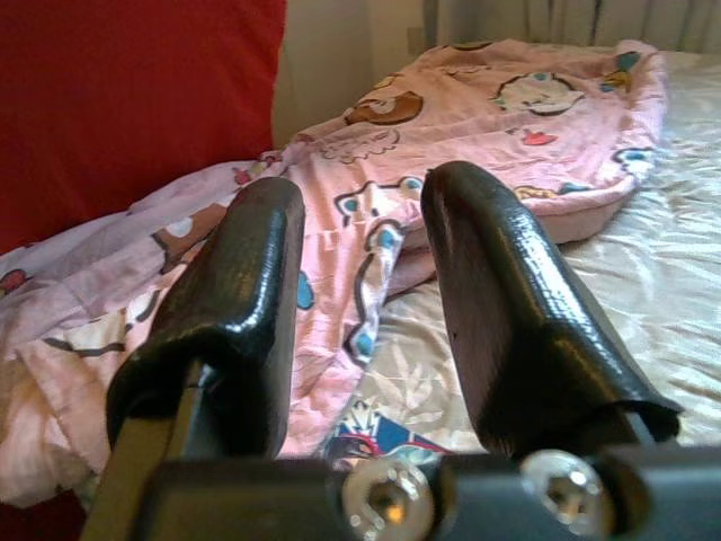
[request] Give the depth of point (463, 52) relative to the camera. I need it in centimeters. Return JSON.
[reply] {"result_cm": 117.3}
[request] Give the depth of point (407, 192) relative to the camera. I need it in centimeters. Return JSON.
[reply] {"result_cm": 73.7}
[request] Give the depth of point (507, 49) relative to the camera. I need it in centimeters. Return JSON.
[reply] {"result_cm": 114.9}
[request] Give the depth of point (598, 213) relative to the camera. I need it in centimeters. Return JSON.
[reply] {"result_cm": 63.6}
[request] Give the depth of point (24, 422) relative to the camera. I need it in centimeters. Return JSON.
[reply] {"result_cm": 46.8}
